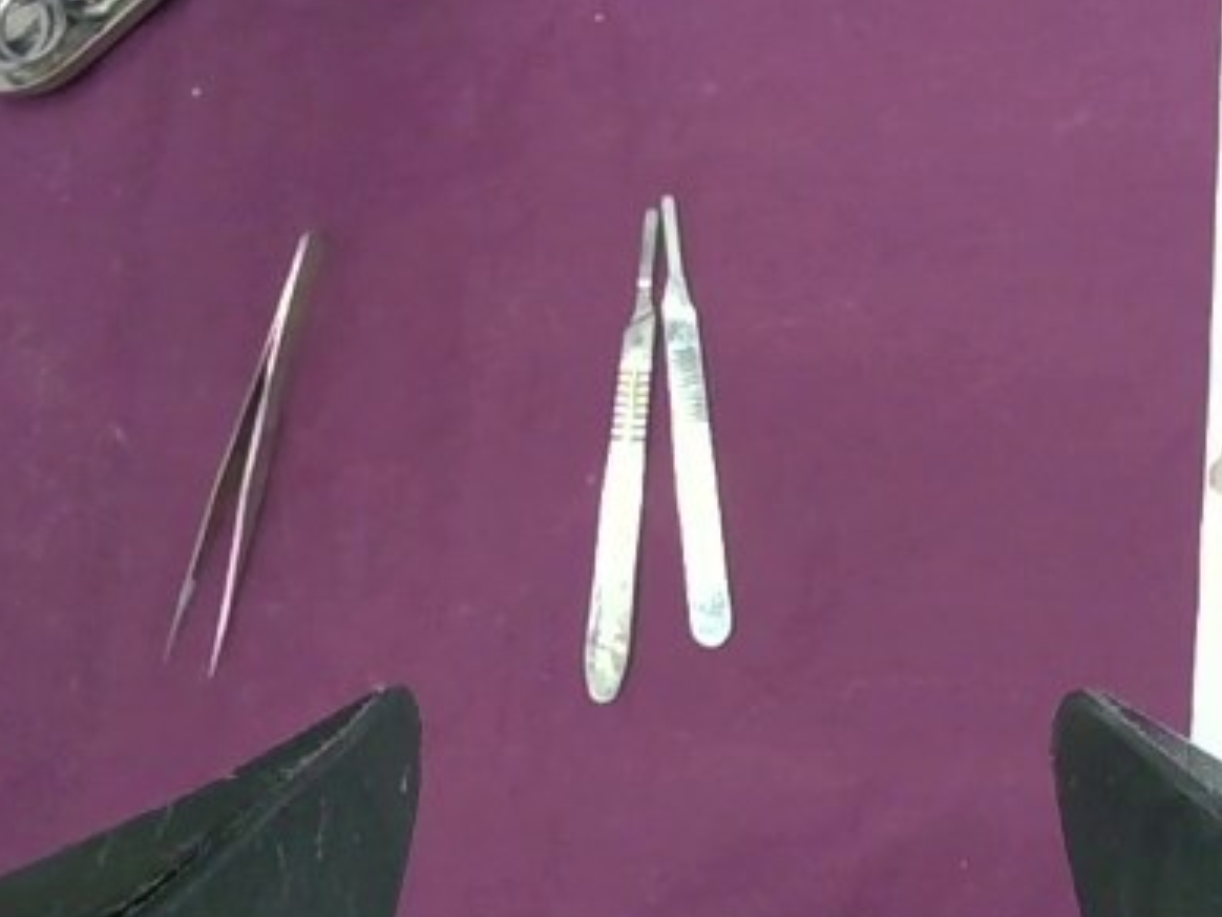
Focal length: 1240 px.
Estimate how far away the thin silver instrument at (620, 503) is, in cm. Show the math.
Actual span ≈ 13.5 cm
Edges: (602, 701), (647, 212)
Apparent span = √((647 − 602)² + (701 − 212)²) = 491 px
Distance = focal length × actual span ÷ apparent span = 1240 × 13.5 ÷ 491 = 34.1 cm
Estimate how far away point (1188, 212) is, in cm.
31.5
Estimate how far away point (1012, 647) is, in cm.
31.3
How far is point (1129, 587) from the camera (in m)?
0.309
